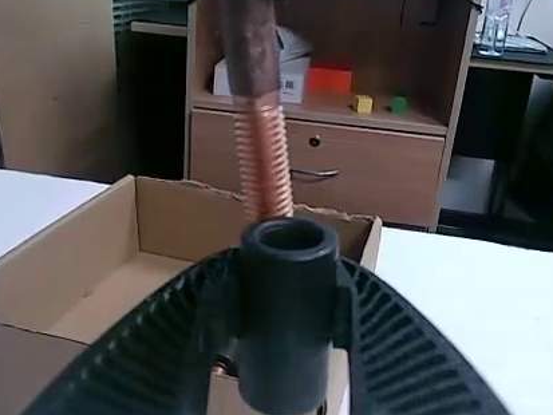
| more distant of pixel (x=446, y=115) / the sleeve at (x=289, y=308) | Pixel (x=446, y=115). |
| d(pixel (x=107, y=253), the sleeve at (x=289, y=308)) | 8.9 inches. |
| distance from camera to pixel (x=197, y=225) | 13.3 inches. |
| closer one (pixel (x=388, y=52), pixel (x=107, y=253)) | Pixel (x=107, y=253). |
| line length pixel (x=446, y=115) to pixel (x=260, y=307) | 35.9 inches. |
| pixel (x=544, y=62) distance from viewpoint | 45.9 inches. |
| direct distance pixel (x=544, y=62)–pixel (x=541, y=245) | 18.4 inches. |
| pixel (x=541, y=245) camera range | 56.2 inches. |
